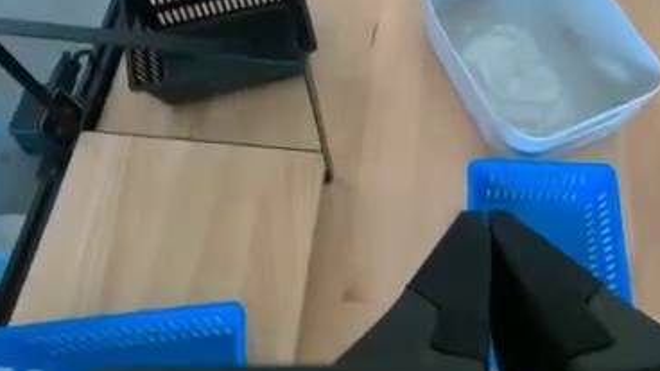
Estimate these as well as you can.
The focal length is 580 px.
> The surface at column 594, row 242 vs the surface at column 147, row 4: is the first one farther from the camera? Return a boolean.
False
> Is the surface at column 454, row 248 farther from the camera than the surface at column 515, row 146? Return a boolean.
False
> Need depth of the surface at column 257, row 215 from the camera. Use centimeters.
44.2 cm
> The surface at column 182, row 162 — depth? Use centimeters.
45.5 cm
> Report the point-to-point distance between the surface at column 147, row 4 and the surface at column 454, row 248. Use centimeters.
51.6 cm
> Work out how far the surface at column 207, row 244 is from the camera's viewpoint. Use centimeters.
44.0 cm
